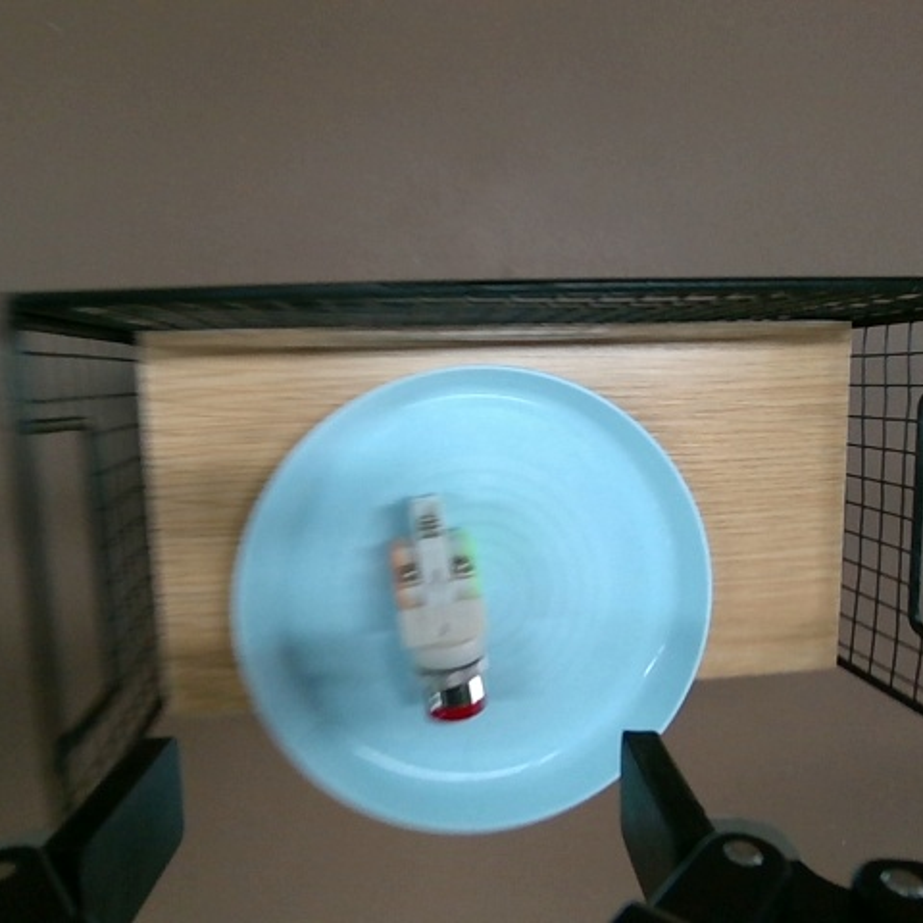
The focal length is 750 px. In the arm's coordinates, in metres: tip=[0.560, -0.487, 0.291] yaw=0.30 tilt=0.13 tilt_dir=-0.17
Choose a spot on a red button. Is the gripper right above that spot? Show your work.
Red button: at (445, 623)
Going straight down, the gripper lands at: (388, 584)
Error right in the picture ≈ 0.019 m
Error up in the picture ≈ -0.009 m
Picture right, in the arm's axes = (cos(yaw), sin(yaw)) = (cos(0.30), sin(0.30)) = (0.955, 0.296)
Picture up, in the arm's axes = (-sin(yaw), cos(yaw)) = (-0.296, 0.955)
Move = error right × picture right + error up × picture up = 0.019 × (0.955, 0.296) + (-0.009) × (-0.296, 0.955) = (0.021, -0.003) m
New position = tip + move = (0.560, -0.487) + (0.021, -0.003) = (0.581, -0.490) m
Length of the move = √(0.021² + (-0.003)²) = 0.021 m
Lined up (within 0.02 m)? 0.021 ≥ 0.02, so no
